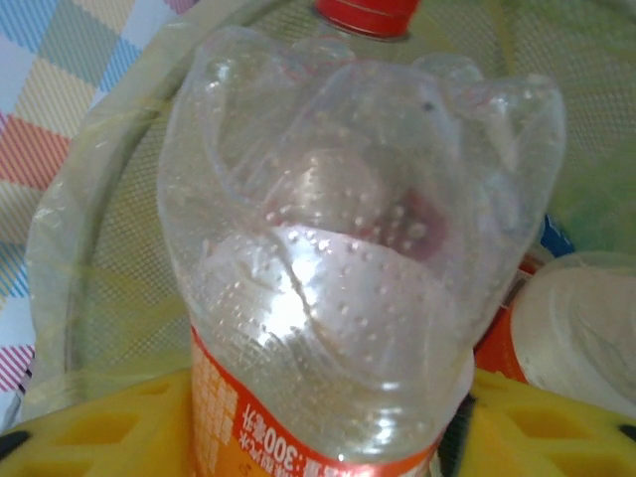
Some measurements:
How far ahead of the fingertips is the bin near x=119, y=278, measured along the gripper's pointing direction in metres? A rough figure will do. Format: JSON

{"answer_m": 0.11}

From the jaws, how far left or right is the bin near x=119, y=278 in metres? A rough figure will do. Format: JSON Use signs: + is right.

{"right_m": -0.10}

